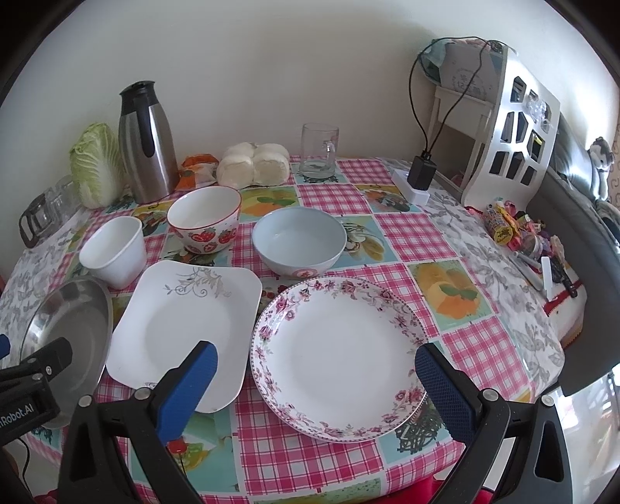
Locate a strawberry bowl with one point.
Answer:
[205,219]

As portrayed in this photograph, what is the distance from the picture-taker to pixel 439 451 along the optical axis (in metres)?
0.16

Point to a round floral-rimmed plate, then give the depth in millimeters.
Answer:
[337, 361], 235 millimeters

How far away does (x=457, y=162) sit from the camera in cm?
70.8

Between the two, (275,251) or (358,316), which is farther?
(275,251)

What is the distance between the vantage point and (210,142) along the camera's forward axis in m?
0.53

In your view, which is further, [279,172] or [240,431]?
[279,172]

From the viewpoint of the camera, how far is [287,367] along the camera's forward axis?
0.730 ft

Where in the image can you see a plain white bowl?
(114,248)

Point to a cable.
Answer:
[426, 138]

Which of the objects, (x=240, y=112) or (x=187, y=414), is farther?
(x=240, y=112)

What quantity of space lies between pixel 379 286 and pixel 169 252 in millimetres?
309

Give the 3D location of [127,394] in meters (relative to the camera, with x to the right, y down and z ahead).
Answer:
(-0.204, 0.132, 0.175)

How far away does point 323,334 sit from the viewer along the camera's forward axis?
0.831 feet

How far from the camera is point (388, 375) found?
8.87 inches

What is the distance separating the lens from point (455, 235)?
1.340 ft

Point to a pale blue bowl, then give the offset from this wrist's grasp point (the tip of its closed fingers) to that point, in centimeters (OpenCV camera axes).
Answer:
(300,240), offset (-1.9, -8.0, 18.7)

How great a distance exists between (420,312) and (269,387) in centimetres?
20.6

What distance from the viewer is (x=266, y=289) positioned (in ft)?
0.96

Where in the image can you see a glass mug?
[320,151]

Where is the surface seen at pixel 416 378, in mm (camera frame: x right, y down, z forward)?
(103, 106, 207)

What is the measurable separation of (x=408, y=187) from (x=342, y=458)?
0.50m

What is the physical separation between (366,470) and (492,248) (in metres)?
0.47
